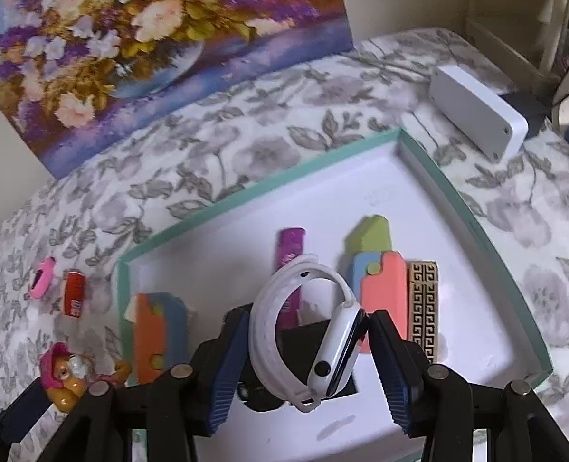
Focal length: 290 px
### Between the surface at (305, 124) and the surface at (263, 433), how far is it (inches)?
About 11.5 inches, straight-line.

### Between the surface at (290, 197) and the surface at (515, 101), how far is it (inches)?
About 9.8 inches, straight-line.

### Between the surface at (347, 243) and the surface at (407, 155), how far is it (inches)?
About 3.9 inches, straight-line.

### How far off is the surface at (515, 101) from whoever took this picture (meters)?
About 0.201 meters from the camera.

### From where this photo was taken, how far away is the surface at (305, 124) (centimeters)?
About 30.0 centimeters from the camera.

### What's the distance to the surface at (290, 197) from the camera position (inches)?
Roughly 10.1 inches.

